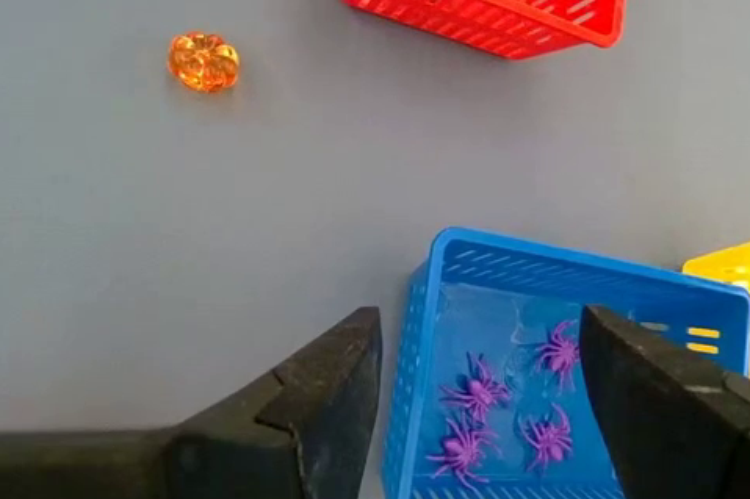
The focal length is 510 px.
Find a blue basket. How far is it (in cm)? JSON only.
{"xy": [562, 380], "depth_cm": 24.3}
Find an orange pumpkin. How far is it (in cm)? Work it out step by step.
Location: (202, 61)
Edges: (168, 62), (238, 62)
Apparent size = 238 - 168 = 70 px
True size: about 2.4 cm
Distance = focal length * true size / apparent size = 510 * 2.4 / 70 = 17.5 cm
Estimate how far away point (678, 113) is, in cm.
28.7
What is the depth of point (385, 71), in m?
0.22
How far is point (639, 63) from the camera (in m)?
0.28
